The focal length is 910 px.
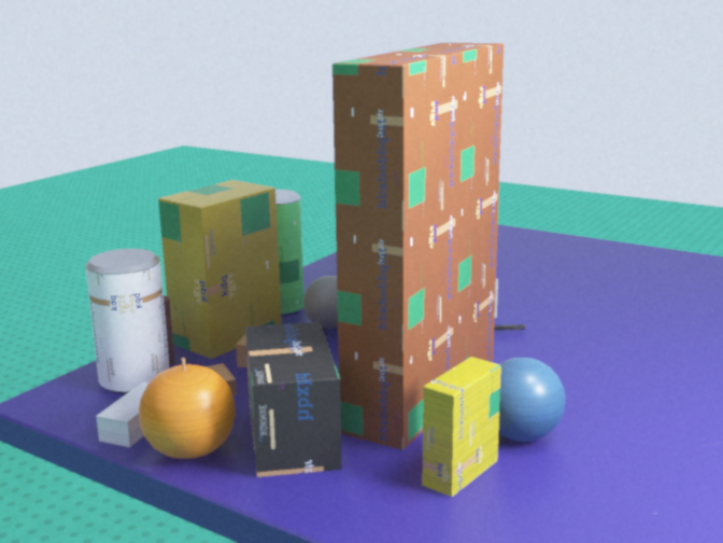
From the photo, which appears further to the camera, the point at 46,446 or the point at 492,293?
the point at 492,293

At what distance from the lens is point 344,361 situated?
0.725m

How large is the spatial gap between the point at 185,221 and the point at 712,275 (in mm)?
652

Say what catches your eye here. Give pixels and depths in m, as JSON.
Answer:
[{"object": "box", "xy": [293, 400], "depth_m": 0.670}, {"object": "can", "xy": [127, 318], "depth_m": 0.796}]

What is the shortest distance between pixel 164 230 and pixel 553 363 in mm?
402

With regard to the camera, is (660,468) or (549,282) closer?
(660,468)

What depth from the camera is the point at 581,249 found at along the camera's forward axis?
1230 mm

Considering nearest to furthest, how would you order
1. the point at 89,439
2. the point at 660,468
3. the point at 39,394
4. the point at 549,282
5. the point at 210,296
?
1. the point at 660,468
2. the point at 89,439
3. the point at 39,394
4. the point at 210,296
5. the point at 549,282

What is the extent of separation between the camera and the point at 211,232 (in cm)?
86.3

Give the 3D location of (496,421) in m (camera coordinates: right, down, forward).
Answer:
(0.102, 0.114, 0.692)

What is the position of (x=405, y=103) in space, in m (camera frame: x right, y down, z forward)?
(0.031, -0.117, 0.637)

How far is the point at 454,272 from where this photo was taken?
763mm

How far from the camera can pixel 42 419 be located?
777 millimetres

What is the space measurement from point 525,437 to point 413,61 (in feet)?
0.989

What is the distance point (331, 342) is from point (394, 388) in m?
0.234

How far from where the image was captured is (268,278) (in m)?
0.938

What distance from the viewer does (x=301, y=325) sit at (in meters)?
0.770

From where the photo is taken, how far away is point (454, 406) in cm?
63.6
